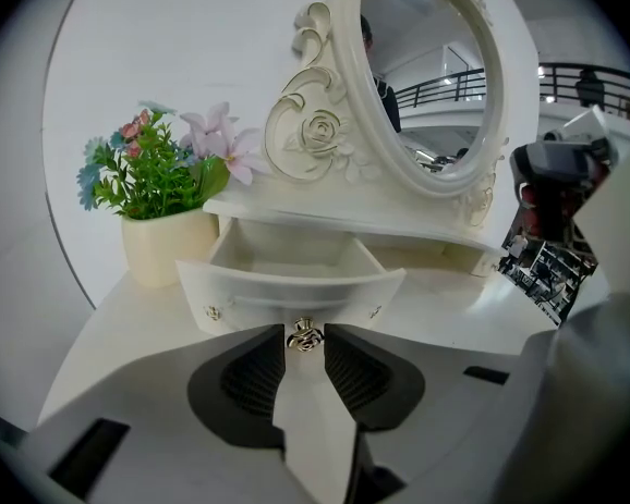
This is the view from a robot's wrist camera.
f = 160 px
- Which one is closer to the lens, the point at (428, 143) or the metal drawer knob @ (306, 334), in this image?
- The metal drawer knob @ (306, 334), by the look of it.
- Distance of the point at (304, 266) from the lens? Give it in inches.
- I'd say 8.3 in.
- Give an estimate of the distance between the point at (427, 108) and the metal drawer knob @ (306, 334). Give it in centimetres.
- I'd say 439.7 cm.
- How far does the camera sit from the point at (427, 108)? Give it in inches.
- Maybe 90.6 in.
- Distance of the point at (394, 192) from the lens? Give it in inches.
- Looks like 11.8 in.
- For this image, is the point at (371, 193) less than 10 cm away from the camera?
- No.
